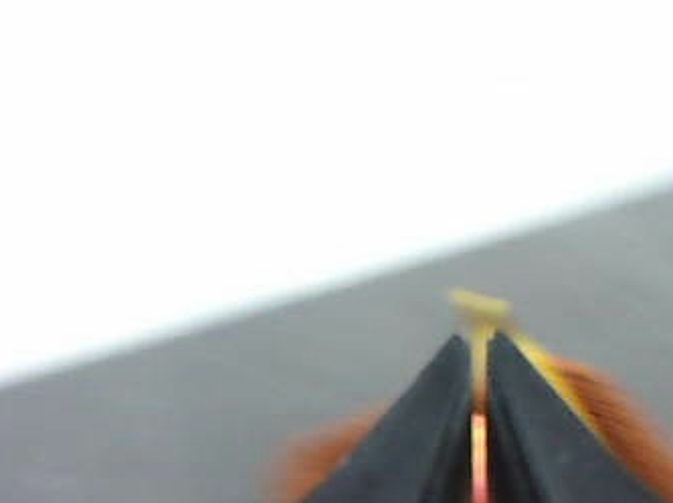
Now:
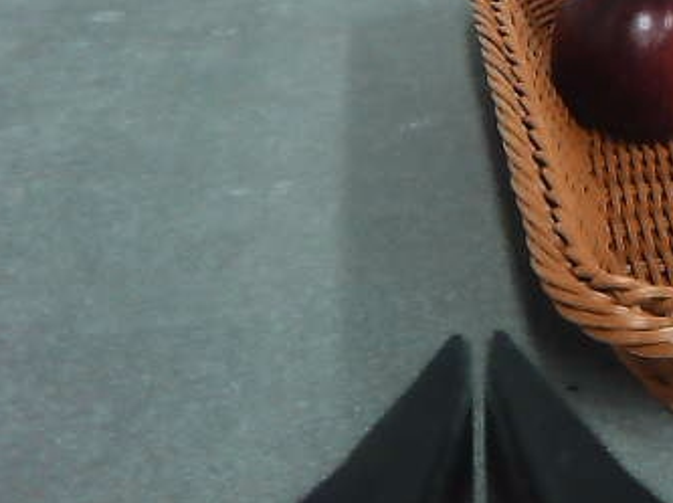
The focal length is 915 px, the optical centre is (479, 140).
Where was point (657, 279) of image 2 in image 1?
out of view
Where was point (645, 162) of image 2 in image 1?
out of view
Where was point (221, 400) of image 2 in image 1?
out of view
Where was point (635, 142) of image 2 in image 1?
out of view
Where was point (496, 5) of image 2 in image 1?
out of view
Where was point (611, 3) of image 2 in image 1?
out of view
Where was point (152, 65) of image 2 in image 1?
out of view
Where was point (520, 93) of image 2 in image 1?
out of view
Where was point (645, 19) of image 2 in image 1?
out of view
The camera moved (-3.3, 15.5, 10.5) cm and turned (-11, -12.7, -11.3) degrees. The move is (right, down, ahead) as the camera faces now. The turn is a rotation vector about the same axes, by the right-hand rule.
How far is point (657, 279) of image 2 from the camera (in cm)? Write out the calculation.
In image 1: out of view, so can't triangulate
Estimated depth ≈ 29.5 cm
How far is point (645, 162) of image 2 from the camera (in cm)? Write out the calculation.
In image 1: out of view, so can't triangulate
Estimated depth ≈ 34.9 cm
